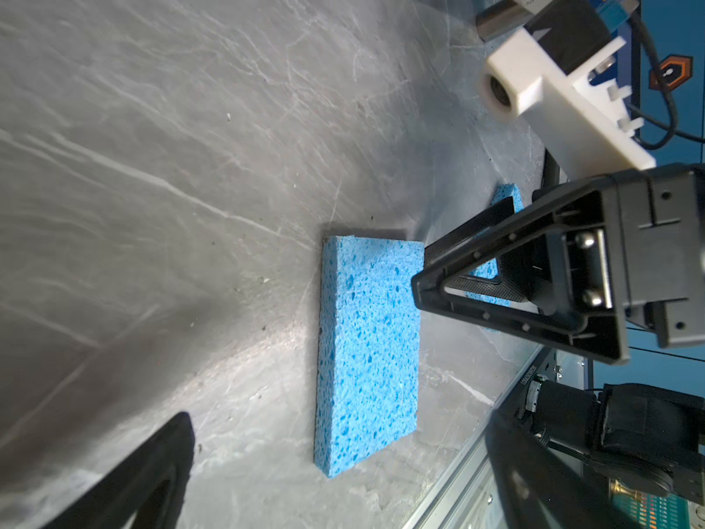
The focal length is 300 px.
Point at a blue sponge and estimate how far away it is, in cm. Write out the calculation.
Pixel: (367, 384)
Endpoints: (364, 458), (373, 238)
Size in the image = sqrt((373 - 364)**2 + (458 - 238)**2) = 220 px
Actual size ~ 11.8 cm
Depth = focal length * actual size / size in the image = 300 * 11.8 / 220 = 16.1 cm
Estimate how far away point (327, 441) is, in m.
0.156
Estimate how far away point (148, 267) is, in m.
0.110
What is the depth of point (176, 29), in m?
0.113
